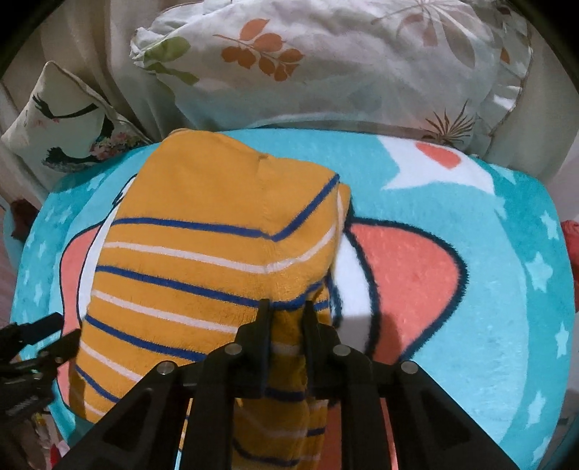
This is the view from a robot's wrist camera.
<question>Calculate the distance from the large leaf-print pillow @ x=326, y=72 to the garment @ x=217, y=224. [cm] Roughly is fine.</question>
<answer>About 18 cm.</answer>
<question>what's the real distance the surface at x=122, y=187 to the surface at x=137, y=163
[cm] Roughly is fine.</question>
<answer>About 5 cm.</answer>
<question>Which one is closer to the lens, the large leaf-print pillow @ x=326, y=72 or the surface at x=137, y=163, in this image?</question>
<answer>The large leaf-print pillow @ x=326, y=72.</answer>
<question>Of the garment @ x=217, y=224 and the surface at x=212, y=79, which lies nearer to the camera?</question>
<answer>The garment @ x=217, y=224.</answer>
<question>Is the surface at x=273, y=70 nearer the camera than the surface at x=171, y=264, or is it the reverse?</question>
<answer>The surface at x=171, y=264.</answer>
